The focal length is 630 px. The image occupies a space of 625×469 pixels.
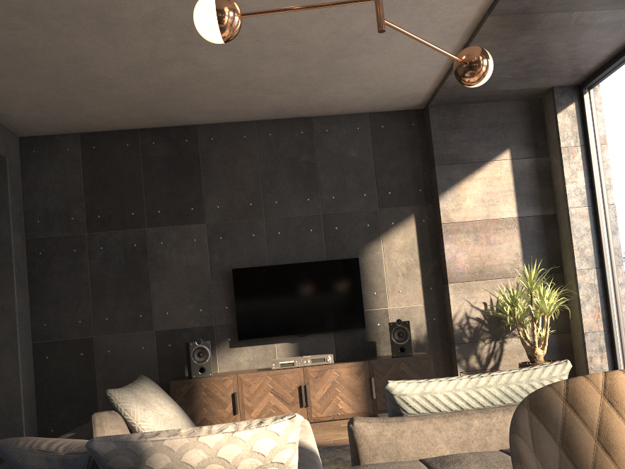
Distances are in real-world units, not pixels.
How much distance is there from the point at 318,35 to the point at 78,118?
8.53 ft

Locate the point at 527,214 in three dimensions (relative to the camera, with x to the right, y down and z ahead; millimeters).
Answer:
(2178, -204, 6290)

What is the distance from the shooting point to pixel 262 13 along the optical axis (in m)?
2.53

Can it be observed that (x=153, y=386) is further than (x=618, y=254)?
No

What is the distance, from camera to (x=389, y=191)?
21.2 ft

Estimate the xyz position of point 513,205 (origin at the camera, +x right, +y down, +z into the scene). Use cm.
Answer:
(203, -30, 630)

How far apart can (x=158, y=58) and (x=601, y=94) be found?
13.0ft

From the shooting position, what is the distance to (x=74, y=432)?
2.69m

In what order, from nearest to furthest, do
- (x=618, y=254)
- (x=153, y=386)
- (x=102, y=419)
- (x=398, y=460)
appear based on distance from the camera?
1. (x=398, y=460)
2. (x=102, y=419)
3. (x=153, y=386)
4. (x=618, y=254)

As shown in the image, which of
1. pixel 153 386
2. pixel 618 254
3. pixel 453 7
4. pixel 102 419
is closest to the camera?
pixel 102 419

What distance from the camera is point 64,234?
624 centimetres

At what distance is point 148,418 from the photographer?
8.31 feet

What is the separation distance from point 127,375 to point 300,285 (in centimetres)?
189

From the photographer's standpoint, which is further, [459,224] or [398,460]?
[459,224]

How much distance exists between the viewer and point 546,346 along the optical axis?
5.66m

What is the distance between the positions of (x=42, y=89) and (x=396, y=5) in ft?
9.67

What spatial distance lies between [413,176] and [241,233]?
186cm

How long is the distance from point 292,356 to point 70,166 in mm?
2900

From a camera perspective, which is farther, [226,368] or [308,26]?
[226,368]

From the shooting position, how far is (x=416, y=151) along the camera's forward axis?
653 cm

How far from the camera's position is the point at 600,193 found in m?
5.93

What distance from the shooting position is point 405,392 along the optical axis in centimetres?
166

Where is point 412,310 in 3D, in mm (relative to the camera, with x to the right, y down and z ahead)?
(1015, 773, 6290)
